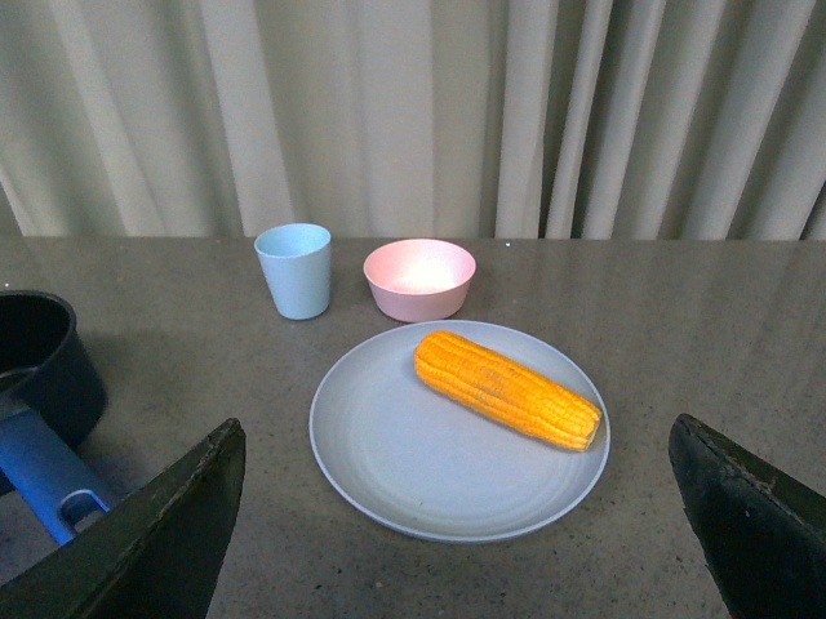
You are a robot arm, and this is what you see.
To be in line with the corn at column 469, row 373, the fingertips should slide 35 mm to the right.
